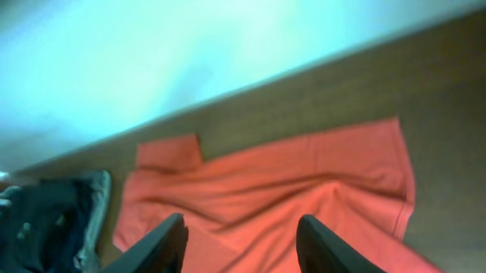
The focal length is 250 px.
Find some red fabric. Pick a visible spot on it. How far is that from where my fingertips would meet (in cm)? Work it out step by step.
Where the fingertips would meet: pixel (240, 226), depth ≈ 9.5 cm
Red fabric: pixel (332, 174), depth ≈ 47.2 cm
Forward = object depth − fingertip depth = 47.2 − 9.5 = 37.7 cm
Right of the fingertips ≈ 17.7 cm
Down from the fingertips ≈ 4.0 cm
Straight-line distance = √(forward² + right² + down²) = √(37.7² + 17.7² + 4.0²) = 41.8 cm
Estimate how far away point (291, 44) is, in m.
0.515
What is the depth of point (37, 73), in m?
0.506
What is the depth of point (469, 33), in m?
0.467
